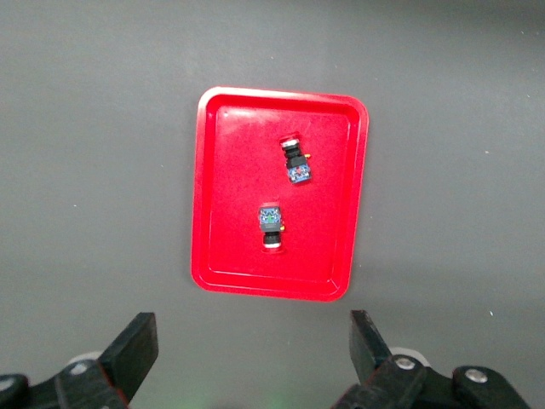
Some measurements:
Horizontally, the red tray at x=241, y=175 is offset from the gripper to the left.
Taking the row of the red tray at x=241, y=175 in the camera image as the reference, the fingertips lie below it.
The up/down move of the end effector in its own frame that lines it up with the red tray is 3.3 inches up.
